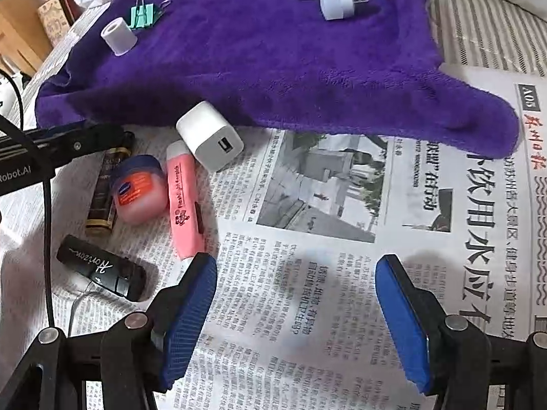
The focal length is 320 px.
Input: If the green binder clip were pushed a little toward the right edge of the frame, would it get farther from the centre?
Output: No.
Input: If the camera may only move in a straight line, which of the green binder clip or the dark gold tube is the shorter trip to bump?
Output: The dark gold tube.
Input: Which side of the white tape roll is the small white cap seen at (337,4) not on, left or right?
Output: Left.
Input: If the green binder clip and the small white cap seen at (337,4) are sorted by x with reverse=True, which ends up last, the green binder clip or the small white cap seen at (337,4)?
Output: The green binder clip.
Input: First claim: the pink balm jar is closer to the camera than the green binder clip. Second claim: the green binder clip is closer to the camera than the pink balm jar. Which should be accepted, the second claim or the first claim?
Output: The first claim.
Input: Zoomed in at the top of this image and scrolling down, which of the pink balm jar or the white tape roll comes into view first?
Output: The white tape roll.
